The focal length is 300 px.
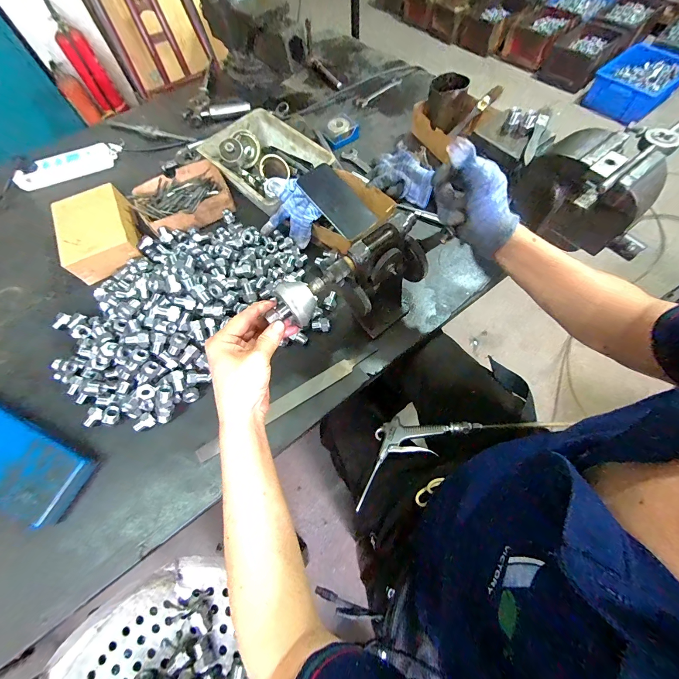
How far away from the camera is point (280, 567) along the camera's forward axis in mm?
257

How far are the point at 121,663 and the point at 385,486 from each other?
1.341 ft

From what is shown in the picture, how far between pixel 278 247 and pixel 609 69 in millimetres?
2327

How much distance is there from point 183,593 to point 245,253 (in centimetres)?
51.4

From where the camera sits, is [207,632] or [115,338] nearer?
[207,632]

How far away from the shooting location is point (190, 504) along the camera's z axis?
0.407m

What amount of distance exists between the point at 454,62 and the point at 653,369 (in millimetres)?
2623

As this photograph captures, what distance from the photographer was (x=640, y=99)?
161.3cm

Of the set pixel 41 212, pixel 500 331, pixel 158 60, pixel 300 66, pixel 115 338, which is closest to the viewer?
pixel 115 338

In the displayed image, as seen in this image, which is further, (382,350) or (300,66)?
(300,66)

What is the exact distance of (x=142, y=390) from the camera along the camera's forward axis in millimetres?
434

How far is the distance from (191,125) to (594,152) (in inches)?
33.75

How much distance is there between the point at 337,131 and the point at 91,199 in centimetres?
52.5

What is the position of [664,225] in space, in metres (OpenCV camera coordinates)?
(1.436, -0.504, 1.343)

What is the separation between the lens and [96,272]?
55.9cm

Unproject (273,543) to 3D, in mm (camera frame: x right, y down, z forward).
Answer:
(-57, 178, 265)

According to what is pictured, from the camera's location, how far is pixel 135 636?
393 mm

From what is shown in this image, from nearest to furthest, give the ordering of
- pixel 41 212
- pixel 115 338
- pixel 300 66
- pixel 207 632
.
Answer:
pixel 207 632 → pixel 115 338 → pixel 41 212 → pixel 300 66

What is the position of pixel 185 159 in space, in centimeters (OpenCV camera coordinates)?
(-34.8, -40.5, 68.6)

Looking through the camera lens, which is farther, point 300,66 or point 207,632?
point 300,66

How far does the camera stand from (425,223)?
1.972ft

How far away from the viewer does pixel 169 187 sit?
0.627 m

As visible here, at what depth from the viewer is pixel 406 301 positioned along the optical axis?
0.519m
